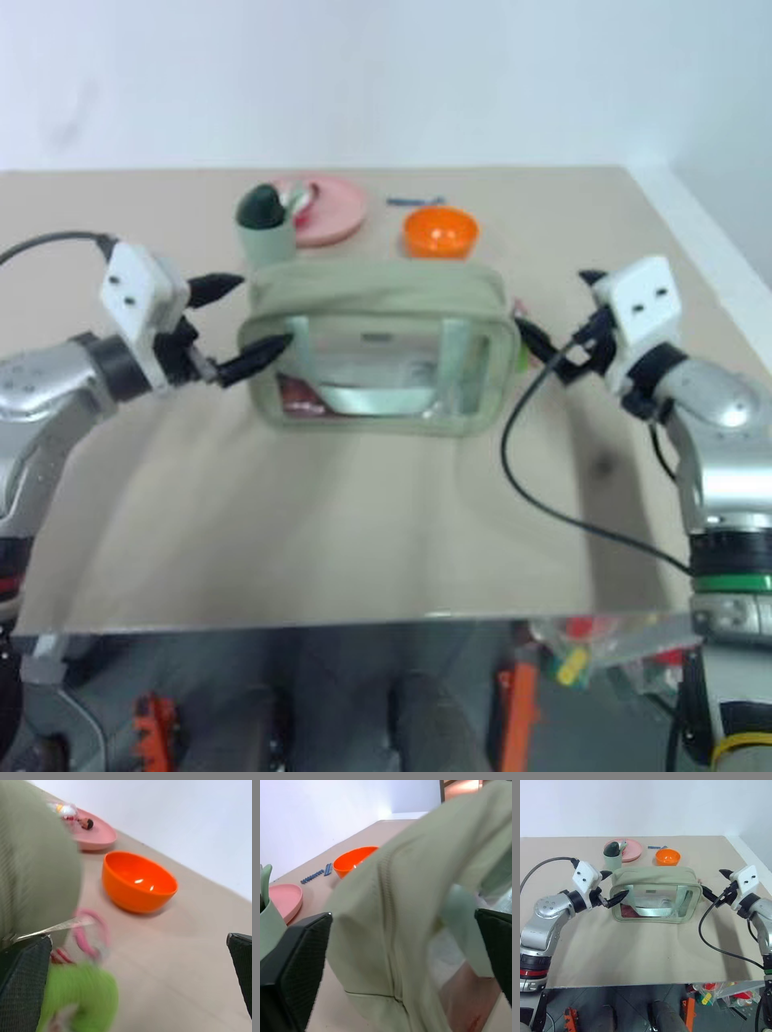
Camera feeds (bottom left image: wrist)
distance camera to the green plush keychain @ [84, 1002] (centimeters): 10.6
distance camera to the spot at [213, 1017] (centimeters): 23.9
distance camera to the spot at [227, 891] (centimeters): 62.1
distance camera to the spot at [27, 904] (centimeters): 9.3
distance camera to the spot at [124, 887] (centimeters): 33.8
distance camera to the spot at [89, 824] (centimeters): 56.8
